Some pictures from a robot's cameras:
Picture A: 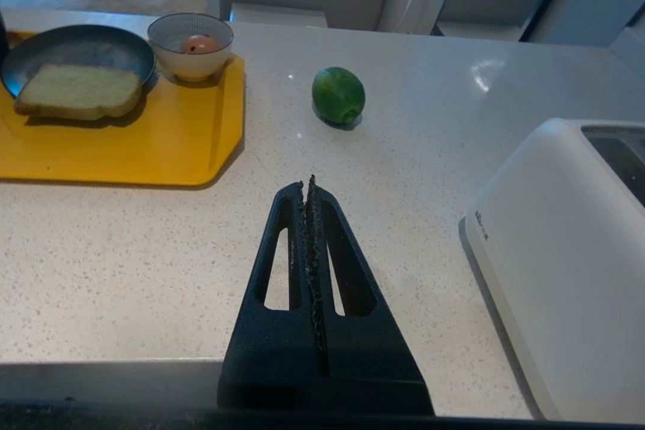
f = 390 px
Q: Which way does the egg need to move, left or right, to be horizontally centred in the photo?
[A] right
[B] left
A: A
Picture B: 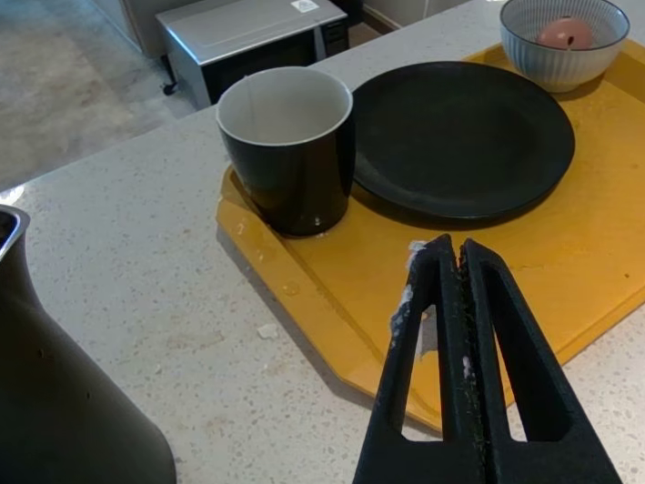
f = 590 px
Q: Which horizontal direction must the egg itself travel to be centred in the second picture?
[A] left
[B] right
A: A
